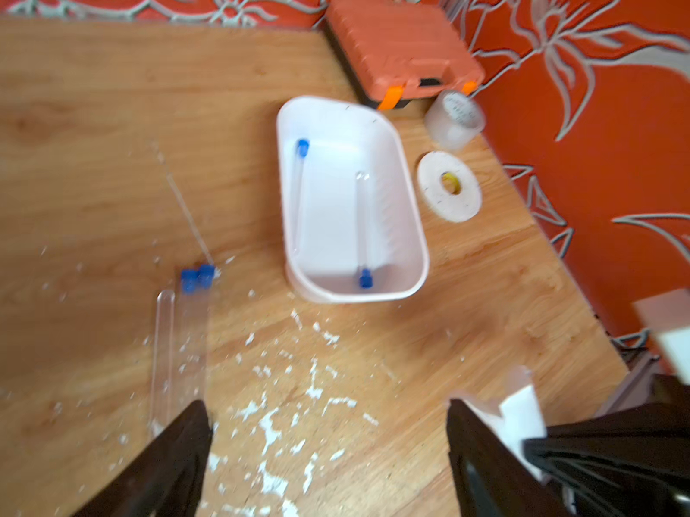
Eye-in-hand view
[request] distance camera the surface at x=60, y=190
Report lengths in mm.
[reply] 278 millimeters
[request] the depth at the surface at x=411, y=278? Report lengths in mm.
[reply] 335 millimeters
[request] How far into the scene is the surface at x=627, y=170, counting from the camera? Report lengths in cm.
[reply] 49.6 centimeters
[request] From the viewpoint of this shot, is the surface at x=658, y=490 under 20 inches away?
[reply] yes
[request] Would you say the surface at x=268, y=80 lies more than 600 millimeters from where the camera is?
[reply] no
